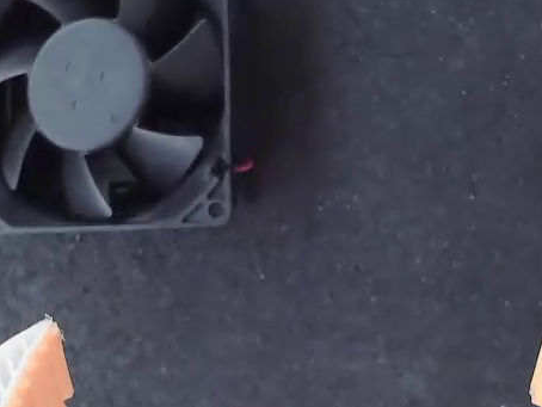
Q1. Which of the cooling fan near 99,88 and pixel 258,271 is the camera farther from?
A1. Pixel 258,271

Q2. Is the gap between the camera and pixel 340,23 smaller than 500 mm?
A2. Yes

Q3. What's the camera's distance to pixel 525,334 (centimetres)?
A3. 22.4 cm

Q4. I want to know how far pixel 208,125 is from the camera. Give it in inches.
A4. 7.8 in

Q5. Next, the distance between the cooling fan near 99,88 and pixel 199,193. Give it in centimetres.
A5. 4.6 cm

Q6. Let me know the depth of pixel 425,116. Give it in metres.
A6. 0.219 m

